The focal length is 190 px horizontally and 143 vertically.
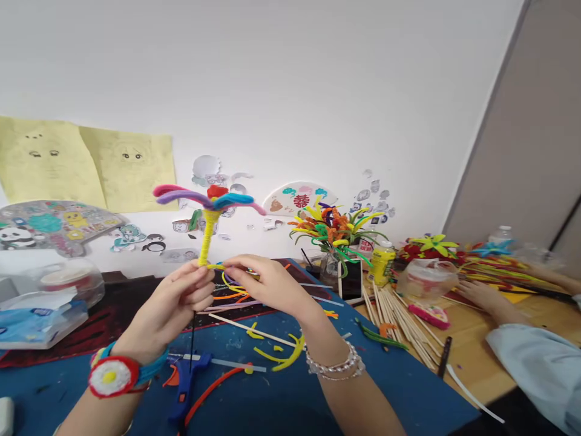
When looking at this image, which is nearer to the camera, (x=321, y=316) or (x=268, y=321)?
(x=321, y=316)

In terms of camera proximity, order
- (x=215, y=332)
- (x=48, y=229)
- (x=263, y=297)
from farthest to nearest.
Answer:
(x=48, y=229), (x=215, y=332), (x=263, y=297)

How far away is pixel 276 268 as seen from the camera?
23.6 cm

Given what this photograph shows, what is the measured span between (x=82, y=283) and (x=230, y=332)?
39.0cm

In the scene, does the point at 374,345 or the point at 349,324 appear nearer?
the point at 374,345

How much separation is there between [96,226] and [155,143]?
37.4 centimetres

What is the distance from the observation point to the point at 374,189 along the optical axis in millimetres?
947

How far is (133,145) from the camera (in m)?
0.472

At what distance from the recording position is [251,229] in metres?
0.718

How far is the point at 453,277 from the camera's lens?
0.620m

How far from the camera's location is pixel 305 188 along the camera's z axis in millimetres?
775

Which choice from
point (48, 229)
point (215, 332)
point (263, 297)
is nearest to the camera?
point (263, 297)

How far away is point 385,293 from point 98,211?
0.955 m

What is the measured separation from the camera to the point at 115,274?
1.819 ft

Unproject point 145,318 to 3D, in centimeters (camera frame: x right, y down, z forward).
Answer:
(-14.8, 13.7, 16.8)

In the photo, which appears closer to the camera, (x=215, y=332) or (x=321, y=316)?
(x=321, y=316)

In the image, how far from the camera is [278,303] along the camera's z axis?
221 millimetres

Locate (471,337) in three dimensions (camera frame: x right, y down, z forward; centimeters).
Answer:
(41.6, 37.6, 53.0)

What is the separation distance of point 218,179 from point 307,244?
1.605ft

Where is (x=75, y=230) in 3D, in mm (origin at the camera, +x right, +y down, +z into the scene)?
(-634, 48, 457)

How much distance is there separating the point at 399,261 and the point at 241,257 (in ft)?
2.982

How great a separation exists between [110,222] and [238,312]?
1.688 feet

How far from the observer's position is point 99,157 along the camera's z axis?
43.8 cm
